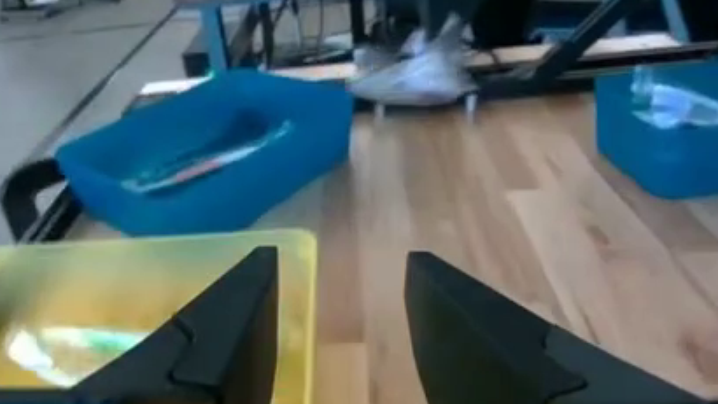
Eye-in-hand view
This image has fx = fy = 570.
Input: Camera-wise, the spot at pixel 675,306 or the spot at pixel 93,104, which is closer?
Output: The spot at pixel 675,306
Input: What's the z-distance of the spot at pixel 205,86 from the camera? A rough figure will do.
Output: About 641 mm
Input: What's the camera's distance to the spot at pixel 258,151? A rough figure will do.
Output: About 482 mm
